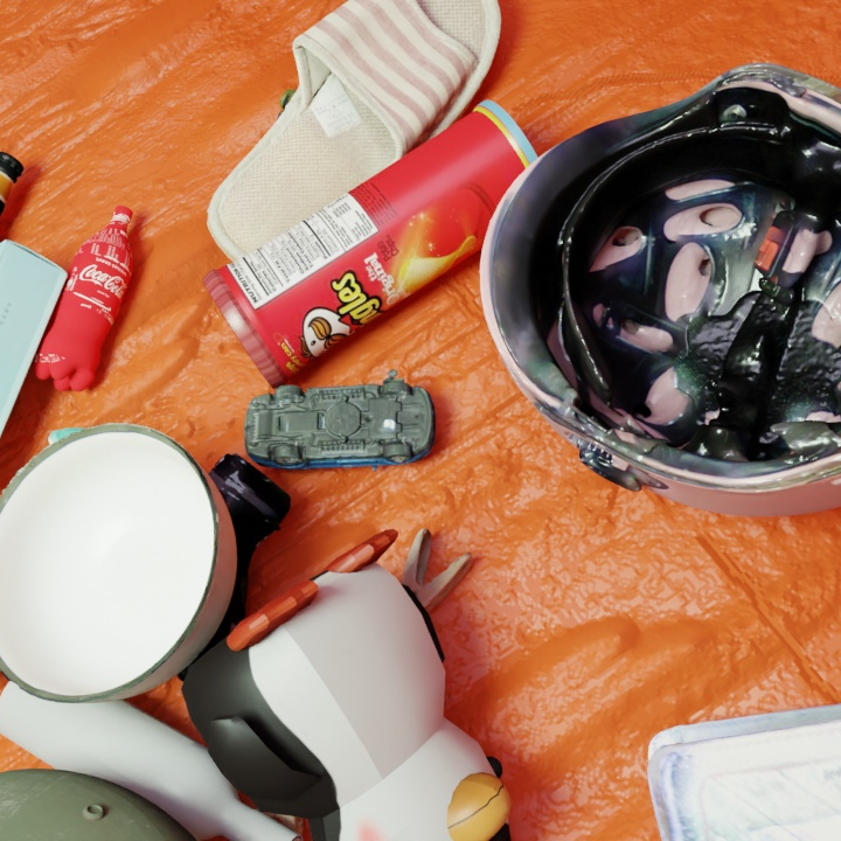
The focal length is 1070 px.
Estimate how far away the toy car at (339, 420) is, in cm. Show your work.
Edge pixels: (243, 433), (434, 413)
True size parallel to the image plane ~ 11.9 cm
Size in the image = sqrt((434 - 243)**2 + (433 - 413)**2) = 192 px
Depth = focal length * true size / size in the image = 1070 * 11.9 / 192 = 66.3 cm
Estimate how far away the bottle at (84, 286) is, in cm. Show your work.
Edge pixels: (124, 206), (57, 389)
True size parallel to the image plane ~ 13.8 cm
Size in the image = sqrt((124 - 57)**2 + (389 - 206)**2) = 195 px
Depth = focal length * true size / size in the image = 1070 * 13.8 / 195 = 75.7 cm
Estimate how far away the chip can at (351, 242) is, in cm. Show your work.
Edge pixels: (235, 335), (532, 145)
True size parallel to the image plane ~ 22.7 cm
Size in the image = sqrt((532 - 235)**2 + (335 - 145)**2) = 353 px
Depth = focal length * true size / size in the image = 1070 * 22.7 / 353 = 68.8 cm
